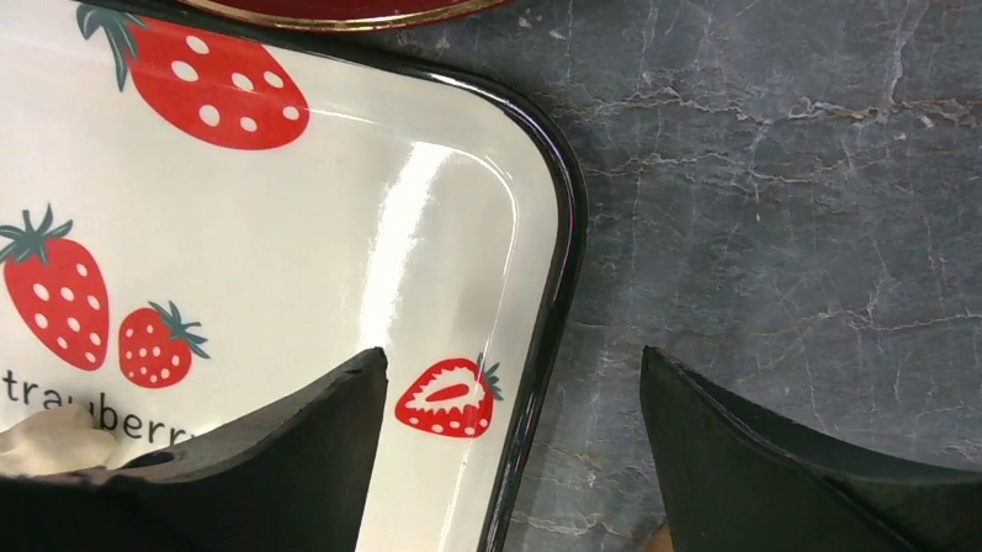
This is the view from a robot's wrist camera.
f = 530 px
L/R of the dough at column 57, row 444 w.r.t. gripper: left
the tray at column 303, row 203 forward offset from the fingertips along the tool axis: 60 mm
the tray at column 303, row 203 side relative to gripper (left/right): left
